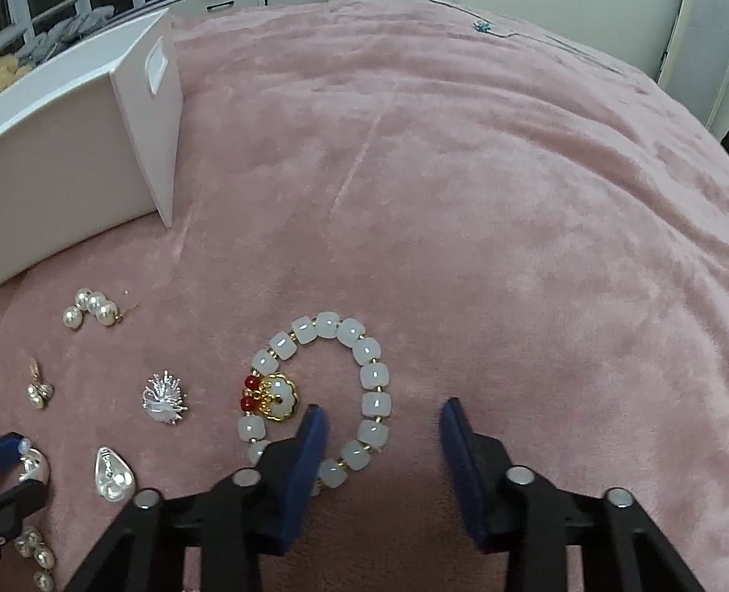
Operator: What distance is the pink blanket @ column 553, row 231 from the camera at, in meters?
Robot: Roughly 0.150 meters.
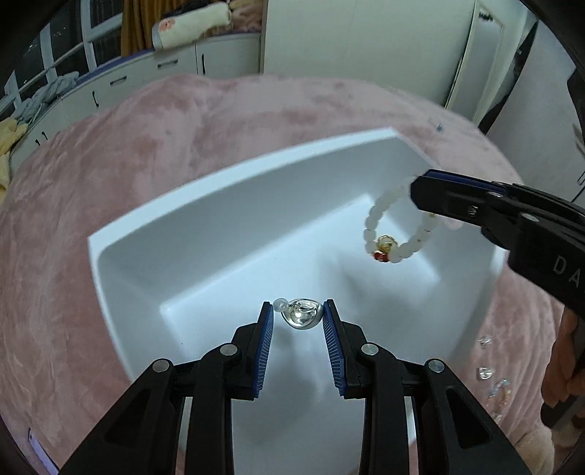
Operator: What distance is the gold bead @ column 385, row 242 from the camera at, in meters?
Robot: Roughly 0.162 meters.
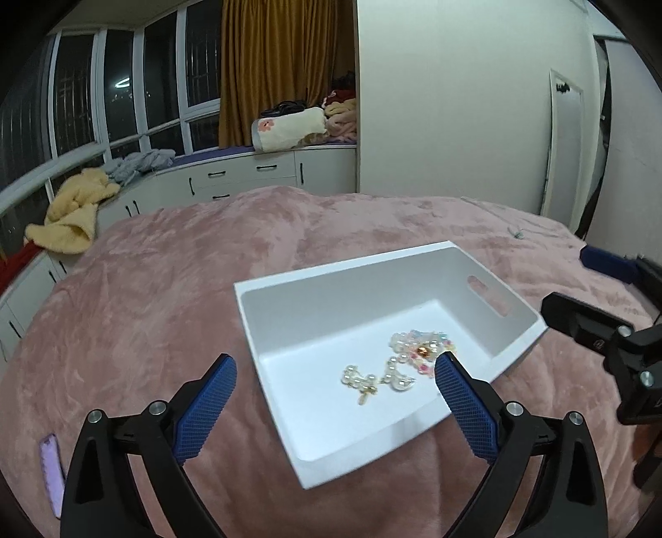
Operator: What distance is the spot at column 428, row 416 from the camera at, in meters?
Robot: Roughly 0.138 meters.
